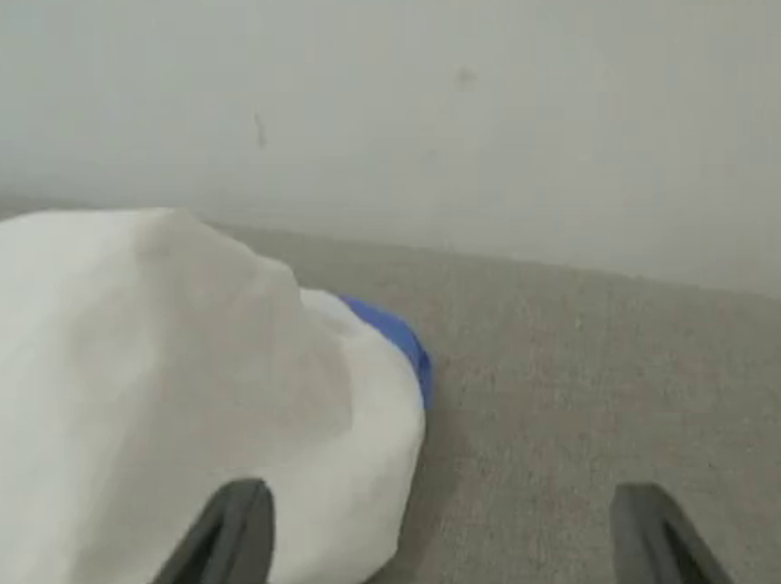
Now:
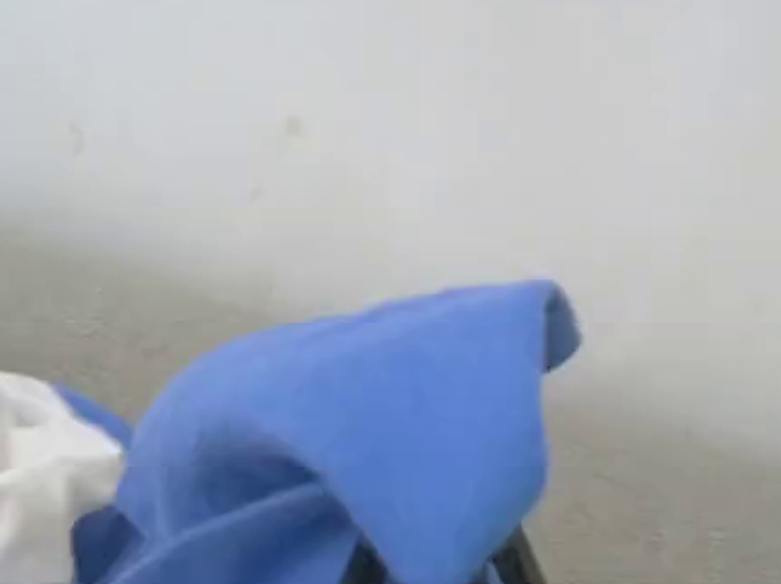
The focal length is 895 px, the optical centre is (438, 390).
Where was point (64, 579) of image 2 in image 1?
[416, 410]
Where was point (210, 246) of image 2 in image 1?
[390, 211]
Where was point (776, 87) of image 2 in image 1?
out of view
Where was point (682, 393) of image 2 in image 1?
out of view
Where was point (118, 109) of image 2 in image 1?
[296, 89]
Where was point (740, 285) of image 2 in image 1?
out of view
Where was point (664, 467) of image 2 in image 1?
out of view
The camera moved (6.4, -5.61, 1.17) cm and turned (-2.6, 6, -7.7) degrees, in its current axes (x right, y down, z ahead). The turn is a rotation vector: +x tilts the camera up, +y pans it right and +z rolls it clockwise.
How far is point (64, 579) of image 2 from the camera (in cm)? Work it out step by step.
In image 1: (416, 410)
Lens distortion: small
With the camera's turn undone = (416, 410) rotated by (2.6, -6, 7.7) degrees = (322, 360)
Disparity in x = 322 − 64 = 258 px
Pixels from centre = 322 − 438 = -116 px
Depth = (focal length × move right − pixels from centre × move ahead) ÷ disparity = (895 × 6.4 − (-116) × 1.17) ÷ 258 = (5728 − (-135.72)) ÷ 258 = 5863.72 ÷ 258 = 22.7 cm
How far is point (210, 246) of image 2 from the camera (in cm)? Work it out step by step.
In image 1: (390, 211)
Lens distortion: small
With the camera's turn undone = (390, 211) rotated by (2.6, -6, 7.7) degrees = (322, 155)
Disparity in x = 322 − 210 = 112 px
Pixels from centre = 322 − 438 = -116 px
Depth = (focal length × move right − pixels from centre × move ahead) ÷ disparity = (895 × 6.4 − (-116) × 1.17) ÷ 112 = (5728 − (-135.72)) ÷ 112 = 5863.72 ÷ 112 = 52.4 cm
